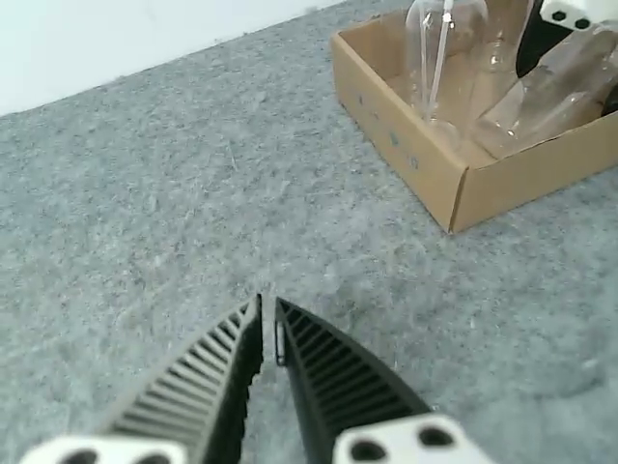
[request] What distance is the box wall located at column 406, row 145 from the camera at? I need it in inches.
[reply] I'd estimate 10.0 in.
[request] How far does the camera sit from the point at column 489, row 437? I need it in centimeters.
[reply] Somewhere near 17.2 cm.
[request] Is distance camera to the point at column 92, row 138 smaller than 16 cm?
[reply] No
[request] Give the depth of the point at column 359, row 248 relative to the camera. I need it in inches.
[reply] It's roughly 9.4 in from the lens.
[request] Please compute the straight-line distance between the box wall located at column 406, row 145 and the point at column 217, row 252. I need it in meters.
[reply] Roughly 0.126 m in a straight line.
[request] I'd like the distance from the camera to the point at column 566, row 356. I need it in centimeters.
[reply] About 18.6 cm.
